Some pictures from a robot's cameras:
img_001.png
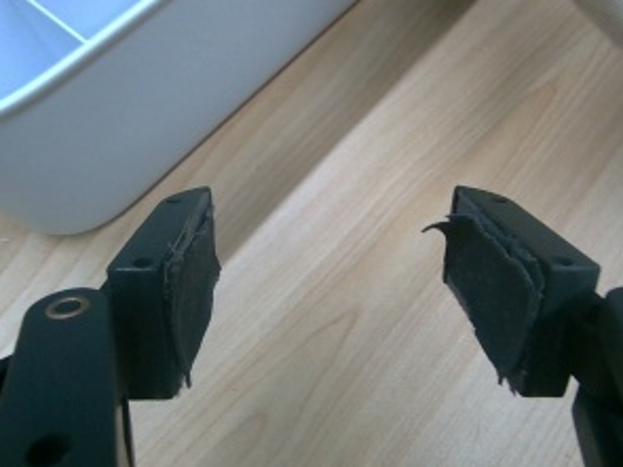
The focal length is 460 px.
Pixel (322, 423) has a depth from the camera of 0.154 m.
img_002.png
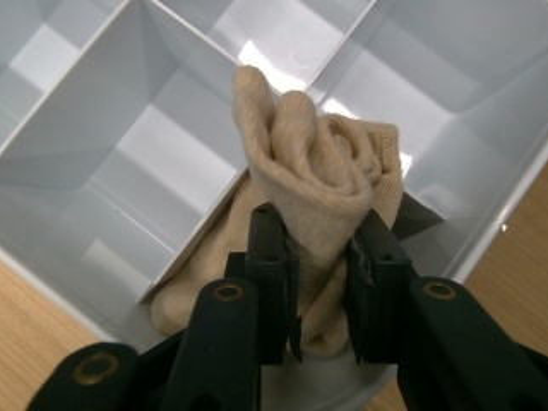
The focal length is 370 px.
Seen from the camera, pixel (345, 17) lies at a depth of 0.171 m.
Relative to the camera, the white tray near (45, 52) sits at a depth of 0.170 m.
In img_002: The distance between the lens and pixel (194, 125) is 0.168 m.
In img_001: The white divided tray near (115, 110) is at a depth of 0.137 m.
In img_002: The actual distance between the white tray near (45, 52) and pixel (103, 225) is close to 0.084 m.
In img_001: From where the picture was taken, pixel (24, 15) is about 0.164 m away.
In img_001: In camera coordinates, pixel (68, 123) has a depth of 0.126 m.
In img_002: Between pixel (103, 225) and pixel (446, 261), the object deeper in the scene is pixel (103, 225).
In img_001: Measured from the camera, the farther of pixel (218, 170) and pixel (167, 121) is pixel (218, 170).
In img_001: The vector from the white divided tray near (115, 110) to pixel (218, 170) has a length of 0.059 m.
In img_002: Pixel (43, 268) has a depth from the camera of 0.095 m.
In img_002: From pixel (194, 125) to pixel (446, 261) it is 0.118 m.
